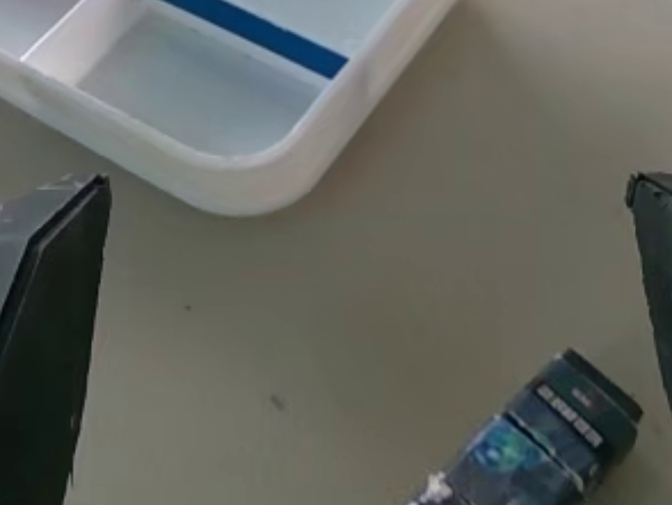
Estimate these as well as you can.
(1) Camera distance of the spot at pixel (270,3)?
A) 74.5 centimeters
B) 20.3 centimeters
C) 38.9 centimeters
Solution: B)
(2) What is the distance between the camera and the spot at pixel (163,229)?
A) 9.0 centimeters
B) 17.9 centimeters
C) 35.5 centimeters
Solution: B)
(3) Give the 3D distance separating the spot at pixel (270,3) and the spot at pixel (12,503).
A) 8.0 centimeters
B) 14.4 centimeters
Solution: B)
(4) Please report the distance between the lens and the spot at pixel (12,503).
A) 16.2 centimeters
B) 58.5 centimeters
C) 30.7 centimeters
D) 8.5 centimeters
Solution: D)
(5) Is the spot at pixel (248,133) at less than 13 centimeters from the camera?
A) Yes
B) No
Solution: B)
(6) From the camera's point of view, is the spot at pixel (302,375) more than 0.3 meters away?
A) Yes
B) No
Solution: B)
